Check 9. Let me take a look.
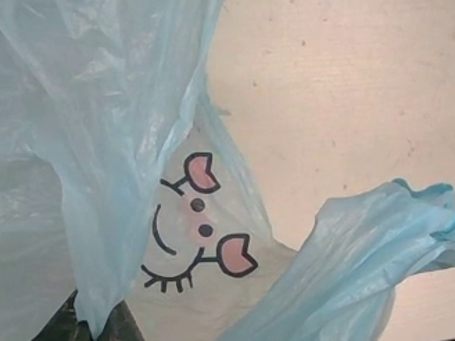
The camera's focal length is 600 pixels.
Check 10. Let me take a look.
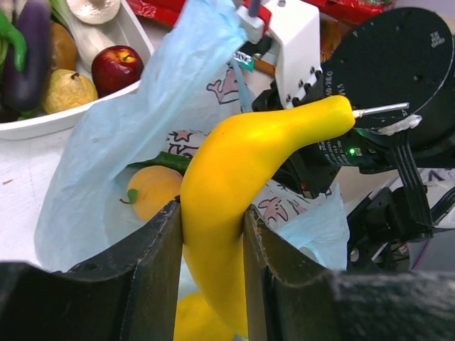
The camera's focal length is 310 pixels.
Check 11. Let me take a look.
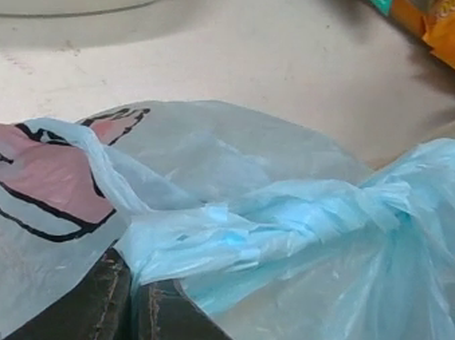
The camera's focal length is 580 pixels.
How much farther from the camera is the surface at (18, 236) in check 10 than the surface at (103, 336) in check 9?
27.6 cm
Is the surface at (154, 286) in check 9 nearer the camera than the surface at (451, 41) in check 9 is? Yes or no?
yes
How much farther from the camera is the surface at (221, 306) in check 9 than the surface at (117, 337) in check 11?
19.7 cm
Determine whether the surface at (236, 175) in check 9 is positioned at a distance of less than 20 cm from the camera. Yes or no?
no
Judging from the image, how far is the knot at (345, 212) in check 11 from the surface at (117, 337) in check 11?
9.8 cm
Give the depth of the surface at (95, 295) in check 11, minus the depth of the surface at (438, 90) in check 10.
-2.4 cm
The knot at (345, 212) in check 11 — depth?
17.5 cm
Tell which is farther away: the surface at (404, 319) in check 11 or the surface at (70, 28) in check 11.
the surface at (70, 28) in check 11
